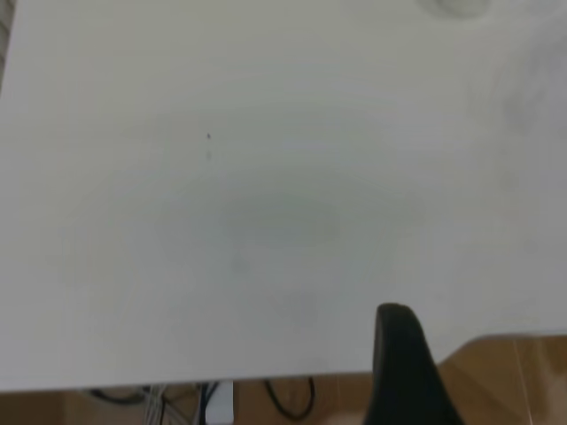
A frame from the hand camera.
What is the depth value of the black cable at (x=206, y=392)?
Roughly 123.0 centimeters.

